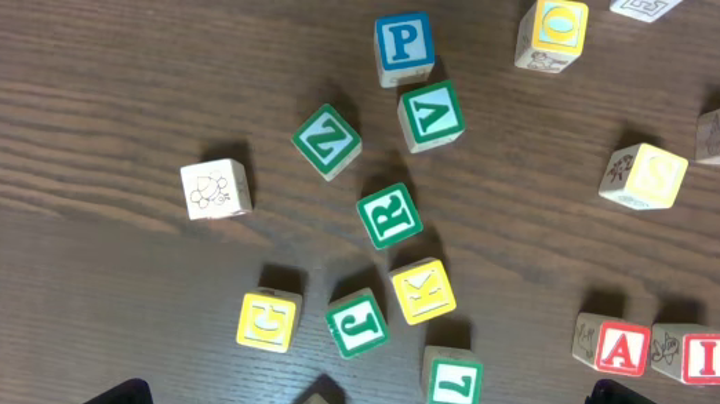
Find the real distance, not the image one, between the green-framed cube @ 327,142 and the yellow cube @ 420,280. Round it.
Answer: around 4 inches
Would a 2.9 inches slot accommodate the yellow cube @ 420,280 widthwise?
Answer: yes
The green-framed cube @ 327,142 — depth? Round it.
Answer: around 10 inches
